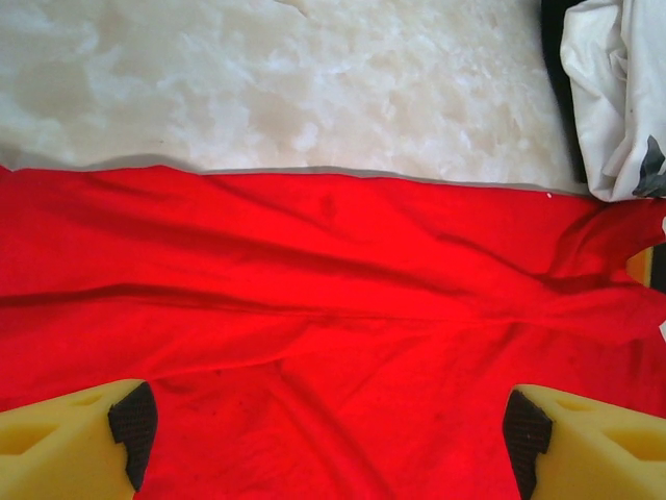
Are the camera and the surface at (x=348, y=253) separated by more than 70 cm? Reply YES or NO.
NO.
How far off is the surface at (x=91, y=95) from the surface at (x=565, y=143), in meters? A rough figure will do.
Roughly 0.44 m in a straight line.
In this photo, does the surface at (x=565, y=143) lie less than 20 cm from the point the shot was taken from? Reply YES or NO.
NO.
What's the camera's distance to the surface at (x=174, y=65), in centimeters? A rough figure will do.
Looks like 26 cm.
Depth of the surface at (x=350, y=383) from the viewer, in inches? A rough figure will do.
Looks like 11 in.
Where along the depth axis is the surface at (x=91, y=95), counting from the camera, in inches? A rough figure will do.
Approximately 9 in.
